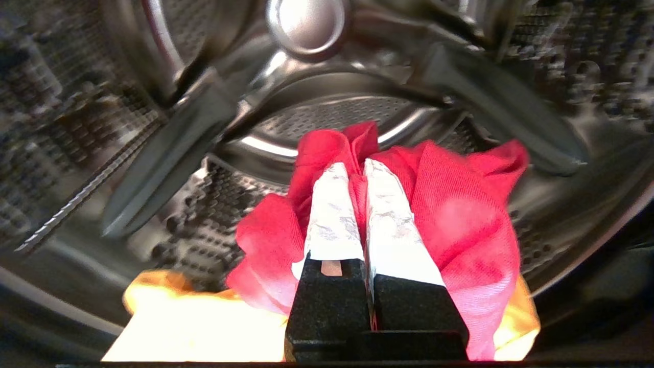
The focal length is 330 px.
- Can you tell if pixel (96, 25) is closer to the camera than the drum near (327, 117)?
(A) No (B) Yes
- (B)
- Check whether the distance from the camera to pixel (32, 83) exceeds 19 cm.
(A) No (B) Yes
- (B)
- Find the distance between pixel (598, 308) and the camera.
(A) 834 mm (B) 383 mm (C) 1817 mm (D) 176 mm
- (D)
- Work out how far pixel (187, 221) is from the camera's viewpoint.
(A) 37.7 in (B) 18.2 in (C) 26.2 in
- (B)
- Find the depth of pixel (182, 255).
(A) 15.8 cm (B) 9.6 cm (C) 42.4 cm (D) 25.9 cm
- (C)
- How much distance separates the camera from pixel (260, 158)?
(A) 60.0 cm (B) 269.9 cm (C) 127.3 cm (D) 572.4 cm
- (A)
